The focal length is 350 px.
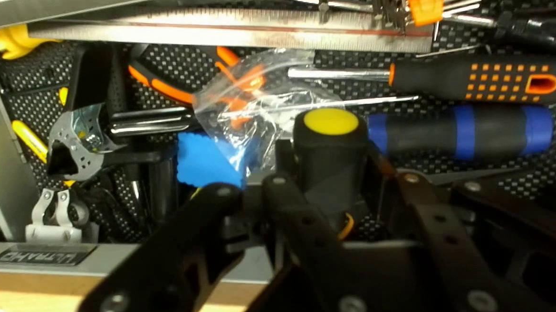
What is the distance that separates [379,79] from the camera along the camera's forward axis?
281 millimetres

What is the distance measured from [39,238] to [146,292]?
37.1 cm

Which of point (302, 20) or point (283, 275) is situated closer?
point (283, 275)

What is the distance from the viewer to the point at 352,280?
0.241 ft

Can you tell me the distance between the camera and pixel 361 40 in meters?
0.256

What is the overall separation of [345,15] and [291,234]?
20.7 centimetres

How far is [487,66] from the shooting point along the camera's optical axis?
244mm

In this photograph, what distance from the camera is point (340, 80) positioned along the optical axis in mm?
295

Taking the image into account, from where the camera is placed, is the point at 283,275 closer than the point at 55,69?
Yes

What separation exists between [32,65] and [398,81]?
349 mm

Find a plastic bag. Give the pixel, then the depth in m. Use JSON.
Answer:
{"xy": [275, 102], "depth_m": 0.293}

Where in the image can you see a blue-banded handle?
[465,131]

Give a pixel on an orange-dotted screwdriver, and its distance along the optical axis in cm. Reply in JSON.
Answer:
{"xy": [484, 80], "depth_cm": 24.7}

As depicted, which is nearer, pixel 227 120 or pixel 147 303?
pixel 147 303

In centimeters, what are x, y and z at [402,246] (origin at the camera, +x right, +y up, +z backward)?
(3.3, -2.4, -9.4)

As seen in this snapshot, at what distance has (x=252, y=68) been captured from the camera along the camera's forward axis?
0.290 m

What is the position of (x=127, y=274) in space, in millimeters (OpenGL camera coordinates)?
(-36, -28, -83)

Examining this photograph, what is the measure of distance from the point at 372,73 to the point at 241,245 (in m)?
0.203

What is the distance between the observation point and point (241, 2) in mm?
271

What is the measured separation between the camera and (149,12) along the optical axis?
10.84 inches
